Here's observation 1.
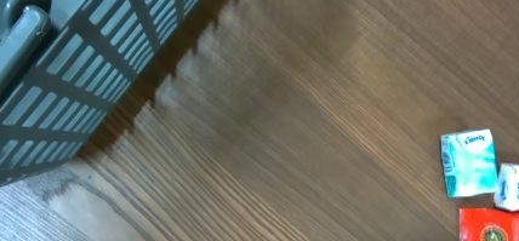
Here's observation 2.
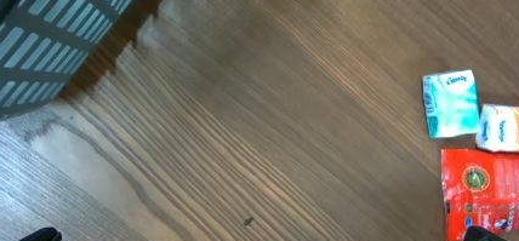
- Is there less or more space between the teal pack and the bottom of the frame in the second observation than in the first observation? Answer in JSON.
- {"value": "more"}
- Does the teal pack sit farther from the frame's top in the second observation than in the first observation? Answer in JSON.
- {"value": "no"}
